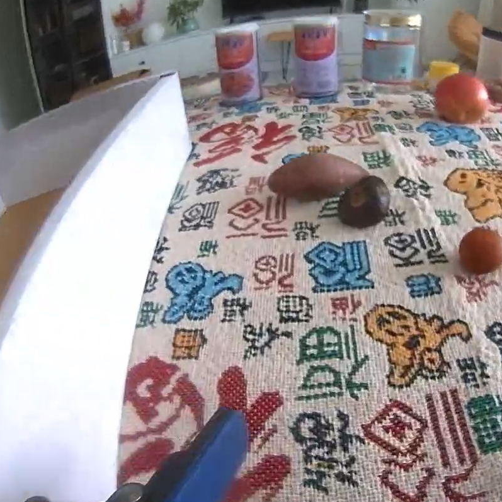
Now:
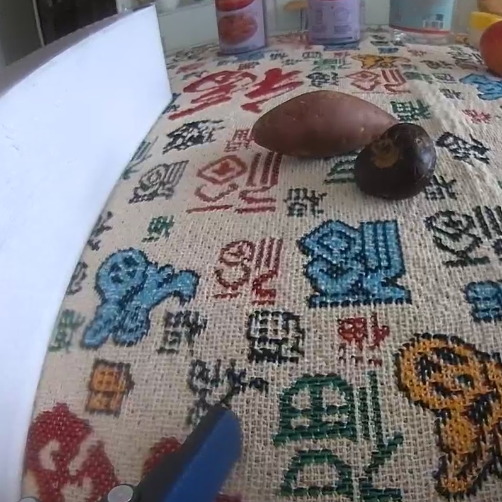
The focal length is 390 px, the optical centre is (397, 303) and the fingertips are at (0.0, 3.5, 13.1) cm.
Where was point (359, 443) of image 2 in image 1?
[345, 360]
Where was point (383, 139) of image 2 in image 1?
[356, 187]
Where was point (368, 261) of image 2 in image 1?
[348, 265]
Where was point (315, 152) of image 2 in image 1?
[310, 196]
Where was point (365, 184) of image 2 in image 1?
[345, 217]
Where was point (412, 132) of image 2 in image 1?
[374, 183]
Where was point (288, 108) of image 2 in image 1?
[291, 166]
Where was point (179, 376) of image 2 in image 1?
[237, 333]
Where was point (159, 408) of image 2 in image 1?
[226, 351]
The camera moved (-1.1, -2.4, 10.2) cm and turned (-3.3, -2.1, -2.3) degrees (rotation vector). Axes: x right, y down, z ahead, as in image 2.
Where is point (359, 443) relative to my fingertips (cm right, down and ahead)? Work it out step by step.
In image 1: (345, 360)
Lens distortion: small
With the camera's turn undone = (345, 360) rotated by (3.3, 2.1, 2.3) degrees = (358, 335)
Shift in y = 335 - 443 = -108 px
Pixels from centre = 335 - 303 = 32 px
Depth = (focal length · move down - pixels from centre · move ahead) / shift = (390 · (-2.4) - 32 · 10.2) / (-108) = (-936 - 326.4) / (-108) = -1262.4 / (-108) = 11.7 cm
Right of the camera ≈ -1.2 cm
Down from the camera ≈ 4.4 cm
Offset = (right, down, depth) - fingertips = (-1.2, 4.4, 11.7) - (0.0, 3.5, 13.1) = (-1.2, 0.9, -1.4) cm
Between the fingers? yes
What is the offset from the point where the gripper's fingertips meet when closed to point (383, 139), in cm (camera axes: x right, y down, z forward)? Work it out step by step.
In image 1: (356, 187)
Lens distortion: too large to triangulate
Estimated depth ≈ 18.2 cm
Right of the camera ≈ -0.7 cm
Down from the camera ≈ -8.1 cm
Offset = (right, down, depth) - fingertips = (-0.7, -8.1, 18.2) - (0.0, 3.5, 13.1) = (-0.7, -11.6, 5.1) cm
Between the fingers? no
